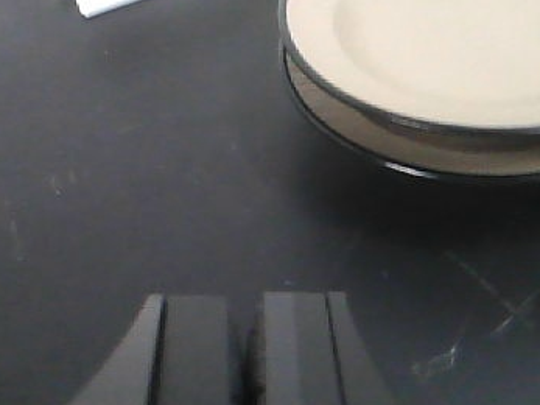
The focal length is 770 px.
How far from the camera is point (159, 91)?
0.524 m

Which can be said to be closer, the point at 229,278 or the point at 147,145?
the point at 229,278

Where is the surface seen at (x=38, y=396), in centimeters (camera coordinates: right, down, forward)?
(-11.2, 9.3, 37.6)

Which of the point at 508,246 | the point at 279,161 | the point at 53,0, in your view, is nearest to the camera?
the point at 508,246

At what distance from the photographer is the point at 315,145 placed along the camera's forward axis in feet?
1.527

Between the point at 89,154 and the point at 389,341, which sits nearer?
the point at 389,341

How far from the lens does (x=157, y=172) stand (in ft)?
1.538

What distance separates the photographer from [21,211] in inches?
18.28

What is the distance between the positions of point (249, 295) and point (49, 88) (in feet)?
0.818

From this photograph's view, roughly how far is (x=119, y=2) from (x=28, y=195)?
7.35 inches

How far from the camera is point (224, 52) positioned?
54.4 cm

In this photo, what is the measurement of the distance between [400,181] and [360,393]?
0.345 meters

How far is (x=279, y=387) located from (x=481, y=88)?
1.131 ft

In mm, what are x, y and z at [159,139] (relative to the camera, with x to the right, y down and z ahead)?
(-71, -40, 490)

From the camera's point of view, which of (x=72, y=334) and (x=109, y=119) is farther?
(x=109, y=119)

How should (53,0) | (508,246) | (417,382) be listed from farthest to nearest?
1. (53,0)
2. (508,246)
3. (417,382)

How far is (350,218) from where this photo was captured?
16.46 inches

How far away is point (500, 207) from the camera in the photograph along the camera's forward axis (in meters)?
0.411

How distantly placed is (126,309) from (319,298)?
29.9cm

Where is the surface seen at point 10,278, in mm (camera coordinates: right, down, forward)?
(-144, 42, 428)

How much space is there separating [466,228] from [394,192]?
0.045 meters

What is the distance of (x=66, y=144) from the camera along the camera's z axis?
500 millimetres

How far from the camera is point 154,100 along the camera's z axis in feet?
1.698
